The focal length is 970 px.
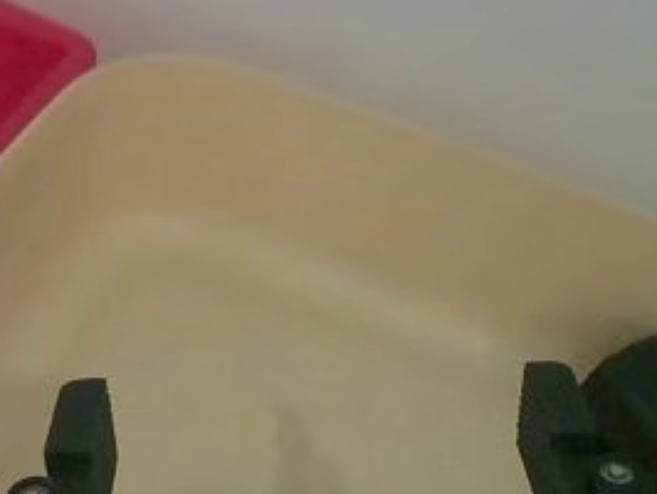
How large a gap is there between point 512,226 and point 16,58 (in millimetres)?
187

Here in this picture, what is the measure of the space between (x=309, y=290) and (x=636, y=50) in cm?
15.3

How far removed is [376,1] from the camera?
38.5 cm

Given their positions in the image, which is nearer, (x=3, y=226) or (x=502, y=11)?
(x=3, y=226)

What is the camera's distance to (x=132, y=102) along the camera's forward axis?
1.094ft

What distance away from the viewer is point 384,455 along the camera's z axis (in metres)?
0.337

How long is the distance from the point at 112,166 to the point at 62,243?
0.033 meters

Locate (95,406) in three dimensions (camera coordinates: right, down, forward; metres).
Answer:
(-0.040, 0.027, 0.165)

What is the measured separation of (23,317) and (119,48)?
0.146m

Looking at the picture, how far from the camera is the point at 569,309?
0.367 meters

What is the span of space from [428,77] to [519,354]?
0.387 feet

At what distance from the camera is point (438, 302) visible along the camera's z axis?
37.6cm

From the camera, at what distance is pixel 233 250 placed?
1.229 ft

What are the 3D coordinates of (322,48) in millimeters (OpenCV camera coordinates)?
(-3, -84, 404)

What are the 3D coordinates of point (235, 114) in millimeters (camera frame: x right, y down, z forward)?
(-33, -48, 346)

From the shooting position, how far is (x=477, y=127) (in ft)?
1.348

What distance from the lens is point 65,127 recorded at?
0.308 metres

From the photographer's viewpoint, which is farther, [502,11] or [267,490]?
[502,11]

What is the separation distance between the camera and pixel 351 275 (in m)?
0.376

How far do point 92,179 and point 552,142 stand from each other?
0.616 ft
